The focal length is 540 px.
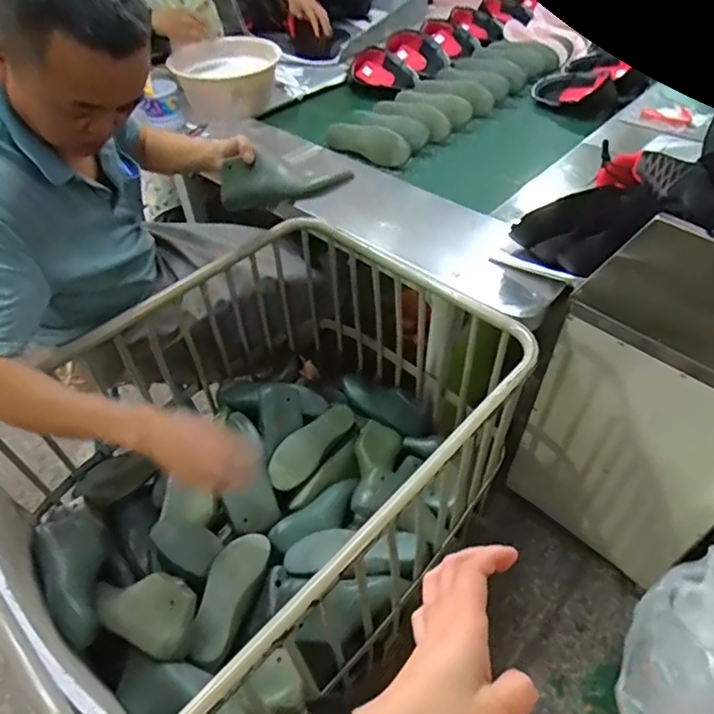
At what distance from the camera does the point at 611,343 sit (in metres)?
0.945

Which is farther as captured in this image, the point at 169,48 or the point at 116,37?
the point at 169,48

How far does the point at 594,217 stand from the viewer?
860 millimetres

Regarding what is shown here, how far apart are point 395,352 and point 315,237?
30.9cm

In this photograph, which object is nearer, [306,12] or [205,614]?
[205,614]

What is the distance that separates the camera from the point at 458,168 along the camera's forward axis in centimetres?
136.1

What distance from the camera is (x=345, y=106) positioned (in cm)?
158.9

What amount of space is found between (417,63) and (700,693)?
1670mm

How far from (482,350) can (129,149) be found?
0.800m

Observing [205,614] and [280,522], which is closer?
[205,614]

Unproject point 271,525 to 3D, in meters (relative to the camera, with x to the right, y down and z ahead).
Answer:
(-0.166, 0.328, 1.046)

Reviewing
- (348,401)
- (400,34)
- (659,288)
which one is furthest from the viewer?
(400,34)

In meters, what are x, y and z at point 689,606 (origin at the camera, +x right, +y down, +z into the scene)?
(0.504, 0.377, 0.815)

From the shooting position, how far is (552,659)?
1.219 m

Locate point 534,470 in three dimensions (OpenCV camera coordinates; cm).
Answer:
(43.4, 27.8, 131.7)

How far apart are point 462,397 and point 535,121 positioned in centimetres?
87.1

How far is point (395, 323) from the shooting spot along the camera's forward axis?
1.151 metres

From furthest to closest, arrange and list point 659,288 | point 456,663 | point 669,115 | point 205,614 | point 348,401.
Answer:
point 669,115 > point 348,401 > point 659,288 > point 205,614 > point 456,663

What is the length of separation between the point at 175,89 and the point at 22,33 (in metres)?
0.869

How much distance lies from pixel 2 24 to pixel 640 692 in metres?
1.215

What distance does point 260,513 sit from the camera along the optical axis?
41.09 inches

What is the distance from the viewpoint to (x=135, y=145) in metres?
1.083

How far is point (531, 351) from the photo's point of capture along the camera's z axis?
2.733 feet
